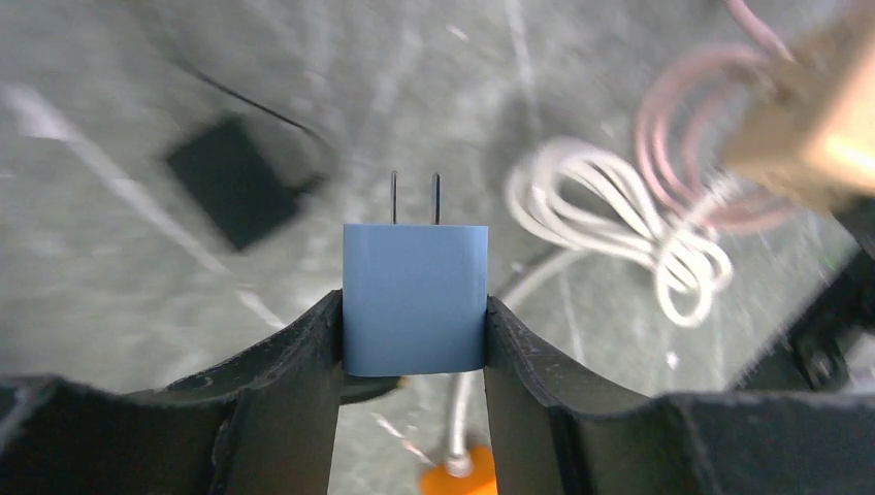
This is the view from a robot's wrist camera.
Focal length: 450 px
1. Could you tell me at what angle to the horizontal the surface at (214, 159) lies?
0°
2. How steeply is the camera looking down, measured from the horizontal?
65°
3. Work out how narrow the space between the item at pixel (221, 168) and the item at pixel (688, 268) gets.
11 cm
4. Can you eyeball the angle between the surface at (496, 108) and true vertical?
90°
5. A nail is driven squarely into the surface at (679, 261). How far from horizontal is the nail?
60°
